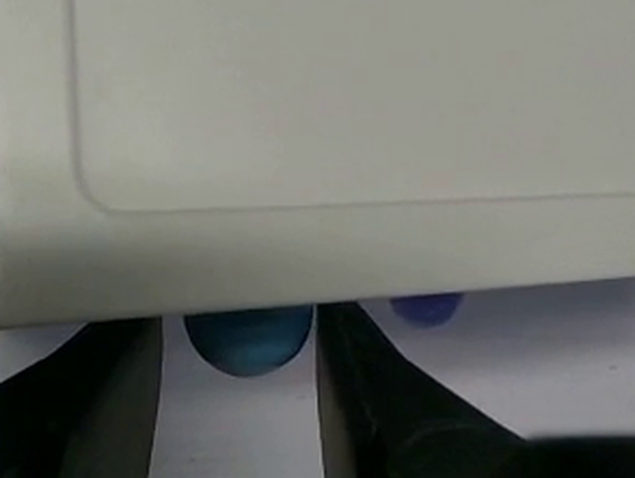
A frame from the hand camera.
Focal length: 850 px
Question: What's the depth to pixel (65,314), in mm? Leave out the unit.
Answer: 81

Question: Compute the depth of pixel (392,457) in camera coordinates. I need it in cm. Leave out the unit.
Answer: 7.8

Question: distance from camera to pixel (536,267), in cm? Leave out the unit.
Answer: 9.9

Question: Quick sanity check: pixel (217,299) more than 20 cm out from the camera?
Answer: No.

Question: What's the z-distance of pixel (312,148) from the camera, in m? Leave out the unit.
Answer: 0.090

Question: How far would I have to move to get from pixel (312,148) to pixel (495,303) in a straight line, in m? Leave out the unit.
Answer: 0.203

